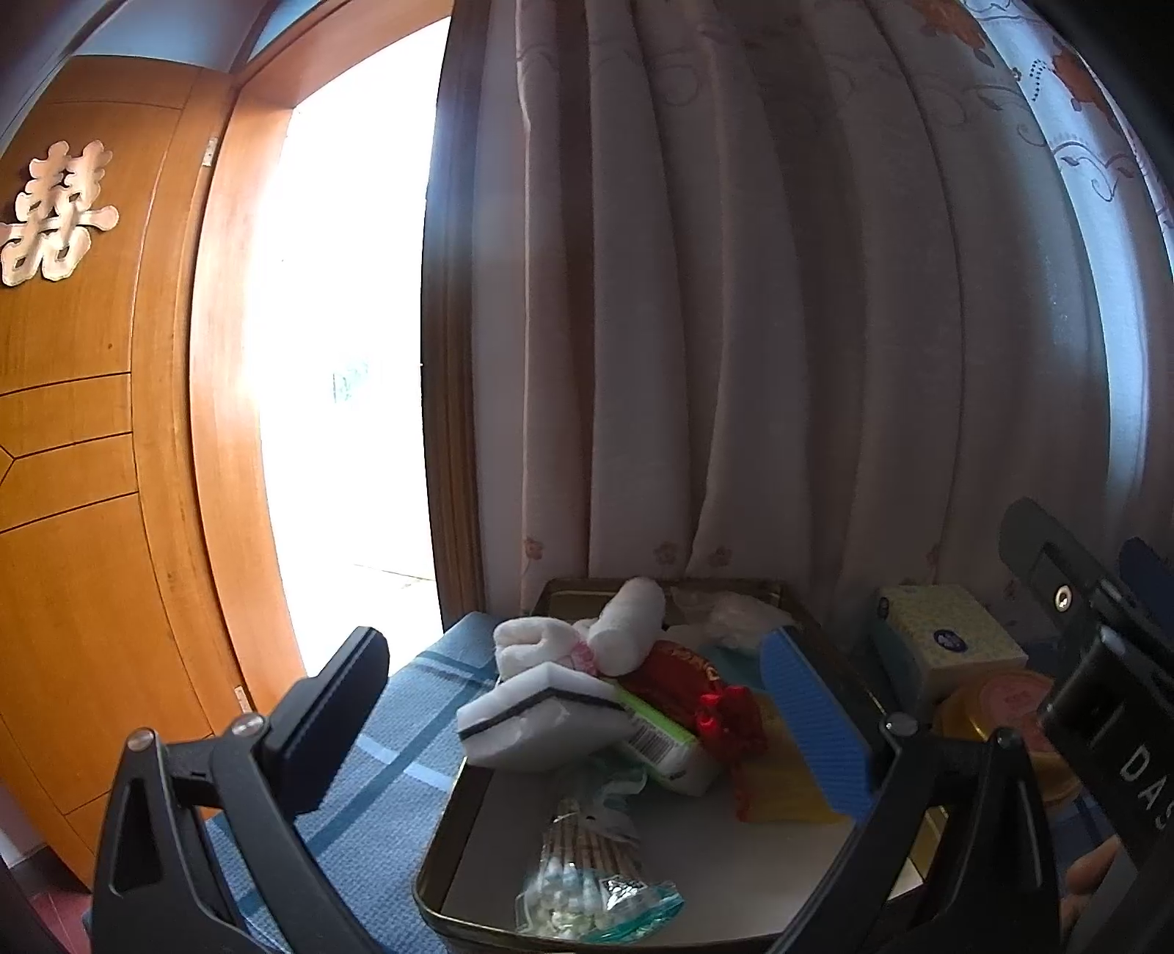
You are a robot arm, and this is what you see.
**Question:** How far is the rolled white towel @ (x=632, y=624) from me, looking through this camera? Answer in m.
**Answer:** around 0.244 m

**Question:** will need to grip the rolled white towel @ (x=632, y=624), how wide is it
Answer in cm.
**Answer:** around 3.7 cm

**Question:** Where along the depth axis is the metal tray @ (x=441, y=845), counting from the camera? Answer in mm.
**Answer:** around 136 mm

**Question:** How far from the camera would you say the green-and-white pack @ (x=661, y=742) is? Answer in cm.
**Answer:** around 18.5 cm

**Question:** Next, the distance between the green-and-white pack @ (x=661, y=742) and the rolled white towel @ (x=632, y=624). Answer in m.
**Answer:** around 0.073 m

